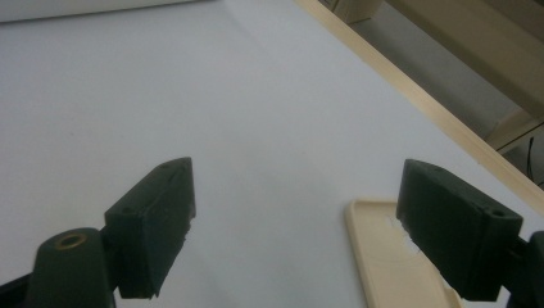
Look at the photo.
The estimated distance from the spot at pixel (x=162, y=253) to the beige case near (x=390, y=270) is two hundred eleven millimetres.
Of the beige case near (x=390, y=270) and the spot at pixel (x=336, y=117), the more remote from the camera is the spot at pixel (x=336, y=117).
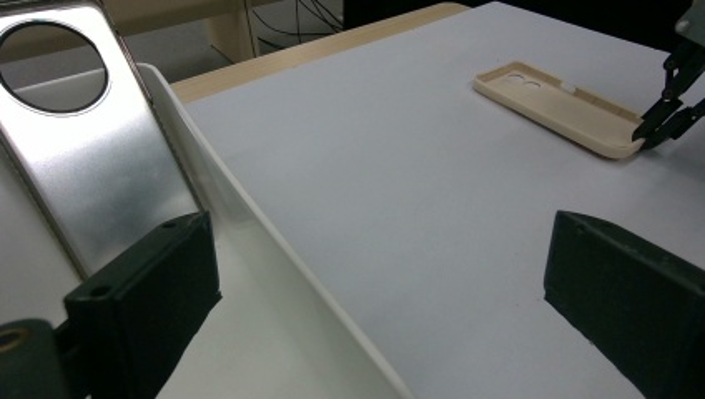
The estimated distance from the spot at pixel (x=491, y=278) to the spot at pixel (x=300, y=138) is two hundred millimetres.
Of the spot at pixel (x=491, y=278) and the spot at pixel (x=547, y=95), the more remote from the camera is the spot at pixel (x=547, y=95).
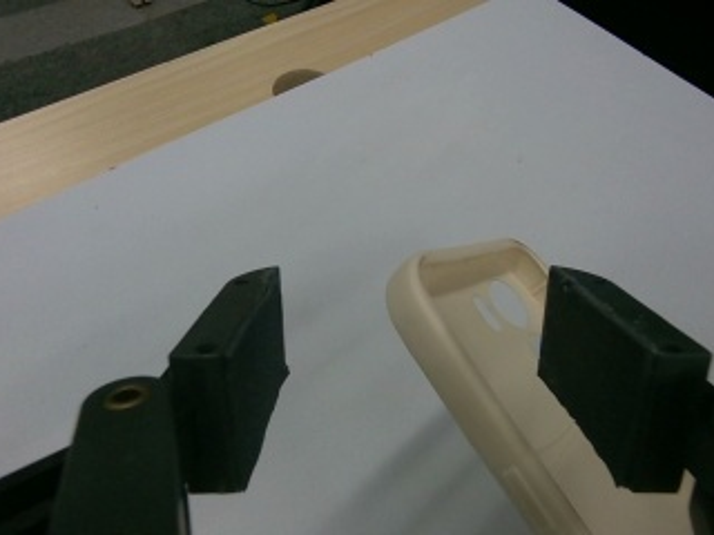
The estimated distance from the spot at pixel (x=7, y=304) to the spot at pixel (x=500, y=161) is two hundred eighty-seven millimetres.
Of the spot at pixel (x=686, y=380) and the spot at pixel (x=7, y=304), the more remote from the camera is the spot at pixel (x=7, y=304).
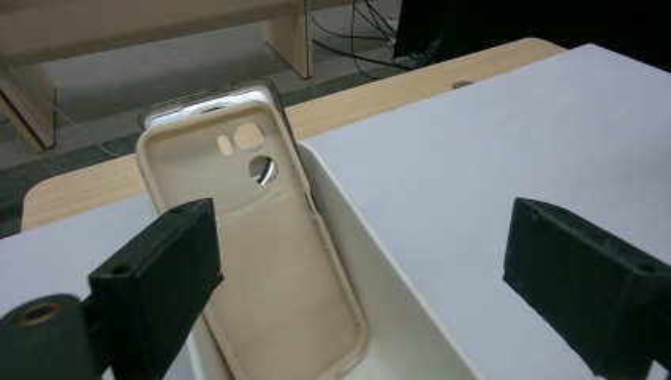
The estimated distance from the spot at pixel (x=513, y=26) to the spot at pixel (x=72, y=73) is two thousand one hundred six millimetres.
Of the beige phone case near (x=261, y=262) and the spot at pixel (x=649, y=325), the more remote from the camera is the beige phone case near (x=261, y=262).
